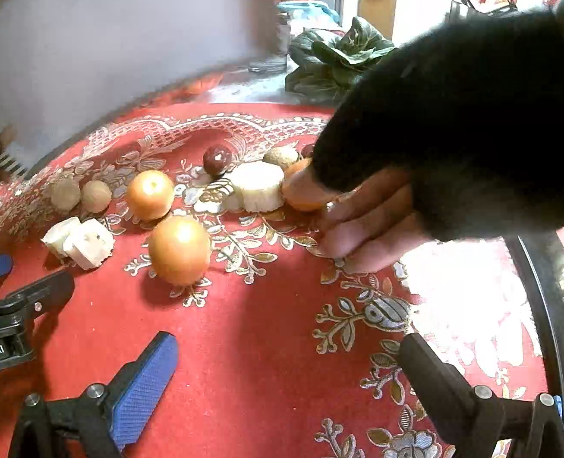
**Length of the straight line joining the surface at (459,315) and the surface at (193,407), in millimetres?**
139 mm.

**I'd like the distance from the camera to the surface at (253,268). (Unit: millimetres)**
137 mm.

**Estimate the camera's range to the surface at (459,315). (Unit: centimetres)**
11.3 cm.

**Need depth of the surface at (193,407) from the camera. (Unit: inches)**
3.5 in.

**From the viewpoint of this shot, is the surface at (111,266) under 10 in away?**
Yes.

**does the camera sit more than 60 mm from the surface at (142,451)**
Yes.

